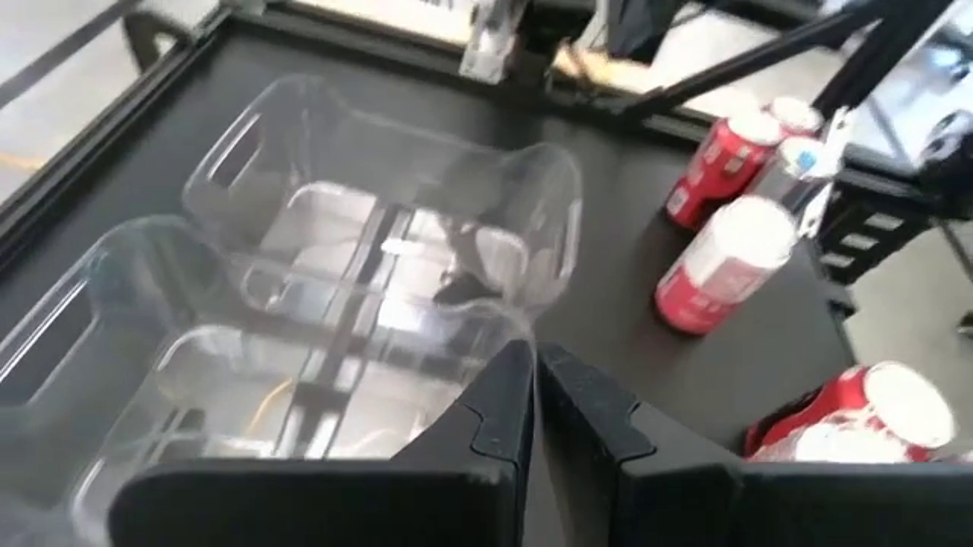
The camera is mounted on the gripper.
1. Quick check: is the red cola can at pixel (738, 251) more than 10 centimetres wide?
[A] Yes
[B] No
[B] No
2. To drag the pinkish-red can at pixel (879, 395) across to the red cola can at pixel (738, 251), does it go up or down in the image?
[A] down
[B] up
[B] up
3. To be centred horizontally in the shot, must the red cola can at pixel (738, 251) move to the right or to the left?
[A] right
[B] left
[B] left
